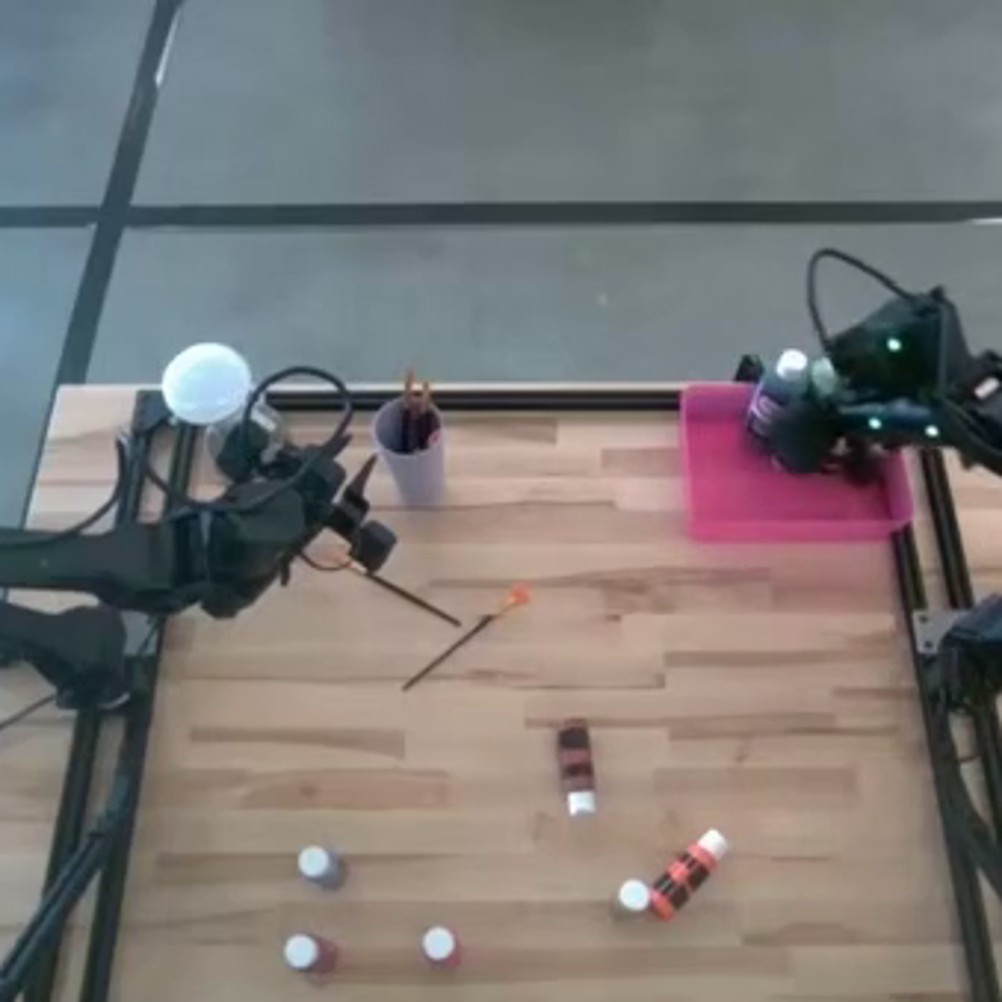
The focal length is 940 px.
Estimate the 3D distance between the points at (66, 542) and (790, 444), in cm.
62.7
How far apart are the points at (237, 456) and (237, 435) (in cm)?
2.2
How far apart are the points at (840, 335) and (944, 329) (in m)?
0.11
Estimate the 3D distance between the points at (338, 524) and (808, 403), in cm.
44.9
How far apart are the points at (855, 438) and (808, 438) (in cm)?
5.7
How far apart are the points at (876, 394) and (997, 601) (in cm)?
25.6
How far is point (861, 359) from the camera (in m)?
0.85
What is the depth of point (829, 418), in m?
0.88
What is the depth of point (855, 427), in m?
0.87
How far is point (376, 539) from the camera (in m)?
0.87
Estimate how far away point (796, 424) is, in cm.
85.1
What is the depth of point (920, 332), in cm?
76.2
